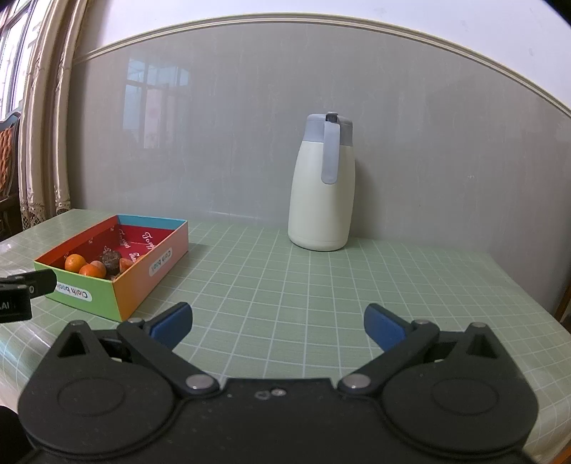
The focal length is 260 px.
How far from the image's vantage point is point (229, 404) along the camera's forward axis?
0.161 ft

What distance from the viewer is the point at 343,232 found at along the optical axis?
1.737 ft

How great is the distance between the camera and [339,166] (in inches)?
18.50

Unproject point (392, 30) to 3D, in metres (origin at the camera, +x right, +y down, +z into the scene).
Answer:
(0.279, -0.524, 0.454)

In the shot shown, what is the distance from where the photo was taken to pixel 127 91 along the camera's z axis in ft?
1.970

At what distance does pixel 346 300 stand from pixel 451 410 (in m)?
0.338

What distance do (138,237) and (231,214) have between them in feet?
0.847

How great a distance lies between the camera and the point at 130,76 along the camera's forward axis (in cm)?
58.4

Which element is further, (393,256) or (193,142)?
(193,142)

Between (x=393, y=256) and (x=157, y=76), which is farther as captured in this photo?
(x=157, y=76)

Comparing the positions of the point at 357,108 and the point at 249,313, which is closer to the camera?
the point at 249,313

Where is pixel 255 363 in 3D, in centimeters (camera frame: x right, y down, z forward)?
(-2.4, 12.2, 24.6)

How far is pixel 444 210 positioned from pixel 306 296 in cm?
46.4

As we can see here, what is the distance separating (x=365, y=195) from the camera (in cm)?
60.8

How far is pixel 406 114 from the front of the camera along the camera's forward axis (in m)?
0.527

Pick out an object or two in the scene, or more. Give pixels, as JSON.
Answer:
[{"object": "jug", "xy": [323, 186]}]

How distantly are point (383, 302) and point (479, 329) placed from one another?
0.313 m

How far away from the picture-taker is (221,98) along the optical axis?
0.582m
